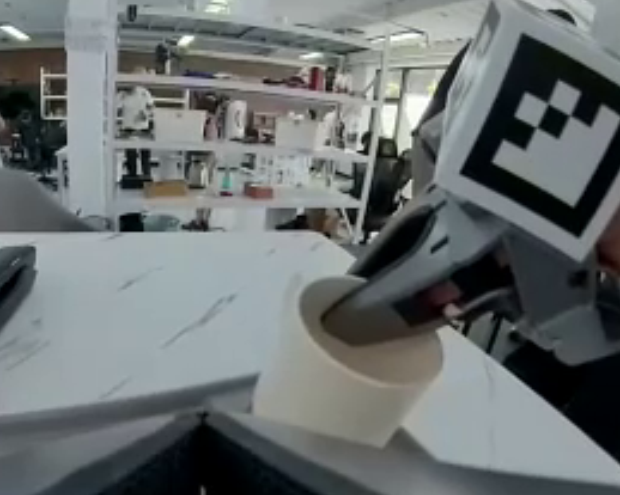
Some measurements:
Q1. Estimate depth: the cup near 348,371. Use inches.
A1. 6.4 inches

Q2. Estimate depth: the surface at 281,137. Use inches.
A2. 100.4 inches

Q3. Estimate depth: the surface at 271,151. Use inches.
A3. 98.9 inches

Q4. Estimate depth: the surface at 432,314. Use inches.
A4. 7.2 inches

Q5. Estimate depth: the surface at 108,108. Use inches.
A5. 73.4 inches

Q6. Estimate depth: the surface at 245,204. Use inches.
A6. 102.3 inches

